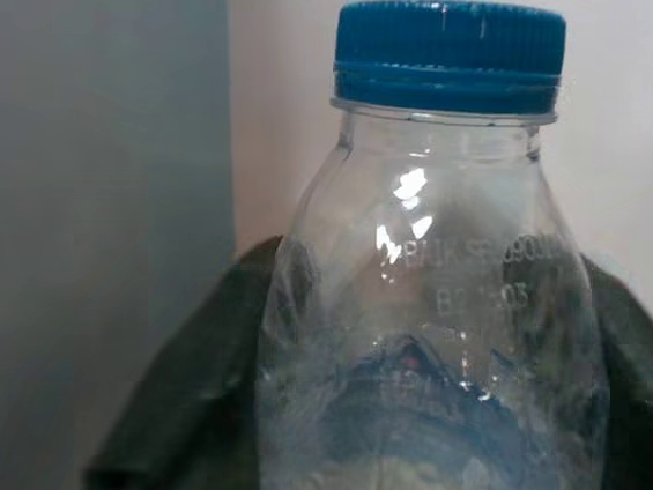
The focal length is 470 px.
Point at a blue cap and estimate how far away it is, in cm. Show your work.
Position in the image: (409, 53)
Endpoints: (336, 48), (561, 63)
Span in pixels = sqrt((561 - 336)**2 + (63 - 48)**2) = 225 px
Physical span ~ 3.2 cm
Depth = focal length * physical span / span in pixels = 470 * 3.2 / 225 = 6.7 cm
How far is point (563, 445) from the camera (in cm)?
6.8
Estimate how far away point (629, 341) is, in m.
0.066
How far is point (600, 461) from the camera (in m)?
0.067
